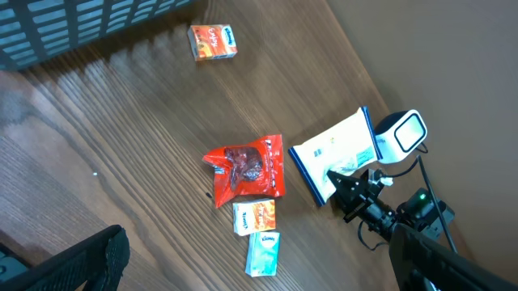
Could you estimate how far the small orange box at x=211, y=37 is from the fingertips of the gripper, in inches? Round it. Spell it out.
sixteen inches
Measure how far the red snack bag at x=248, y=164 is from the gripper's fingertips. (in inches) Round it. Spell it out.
thirteen inches
